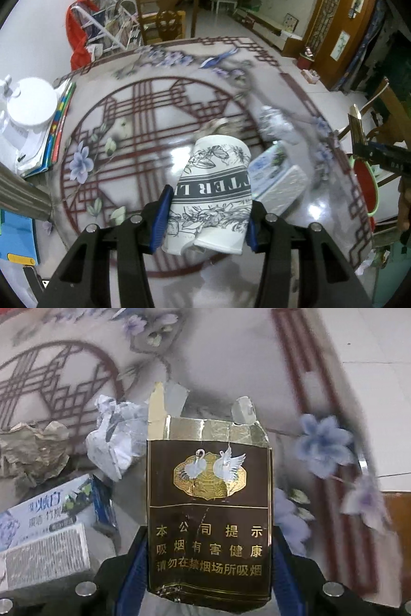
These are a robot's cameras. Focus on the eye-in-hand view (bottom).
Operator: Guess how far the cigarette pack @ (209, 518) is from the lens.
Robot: about 4.1 inches
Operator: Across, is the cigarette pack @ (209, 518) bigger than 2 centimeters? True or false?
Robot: true
